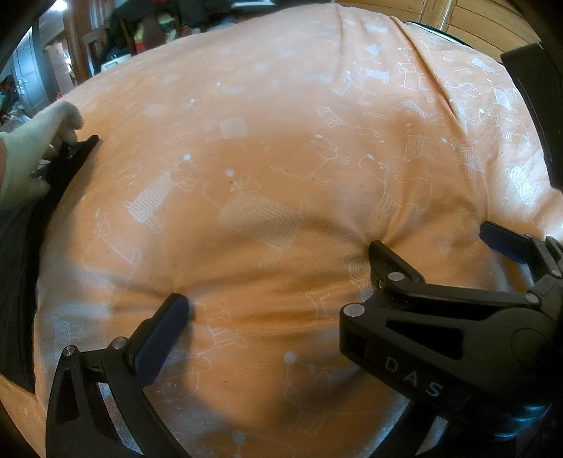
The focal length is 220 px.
I'd like the distance from the camera to point (x=119, y=236). Answer in inches. Answer: 4.7 inches
Distance of point (x=259, y=263) from the lens in inches? Answer: 4.5 inches
In terms of depth, which comes first from the camera: point (x=383, y=224) or point (x=379, y=274)? Answer: point (x=379, y=274)
Depth of point (x=132, y=273) from the viewer in inches? Answer: 4.5 inches
Based on this photo, what's the distance between point (x=136, y=298) and point (x=379, y=274) in inches? Answer: 5.6 inches
